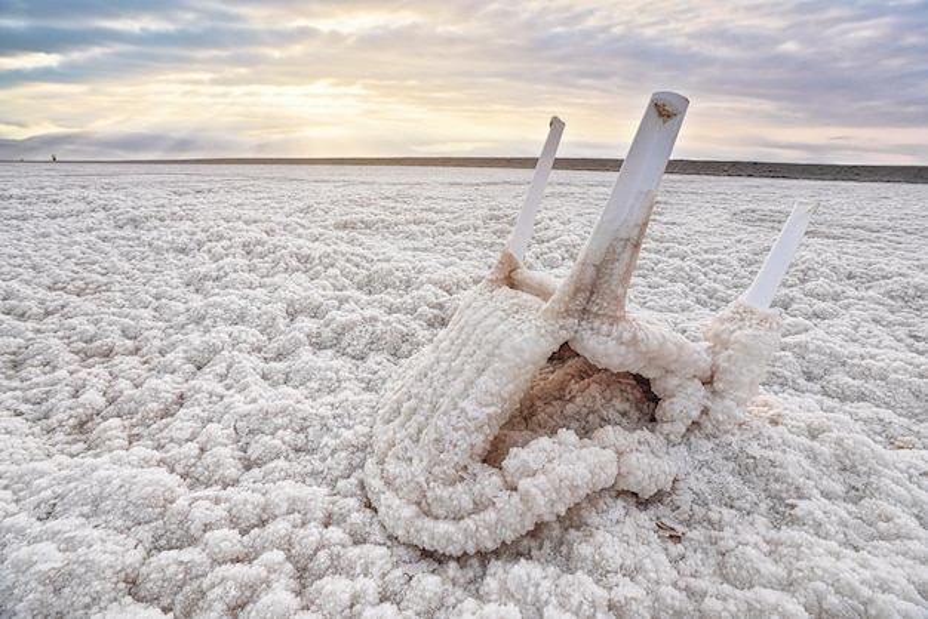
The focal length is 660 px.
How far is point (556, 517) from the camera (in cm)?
97.9
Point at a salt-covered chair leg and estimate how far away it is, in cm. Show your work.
Position in the image: (623, 216)
Edge pixels: (581, 317), (673, 95)
Apparent size = sqrt((673 - 581)^2 + (317 - 95)^2) = 240 px
Physical size: about 36.0 cm
Depth = focal length * physical size / apparent size = 660 * 36.0 / 240 = 99.0 cm
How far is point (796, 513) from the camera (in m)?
0.976
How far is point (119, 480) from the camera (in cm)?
108.7
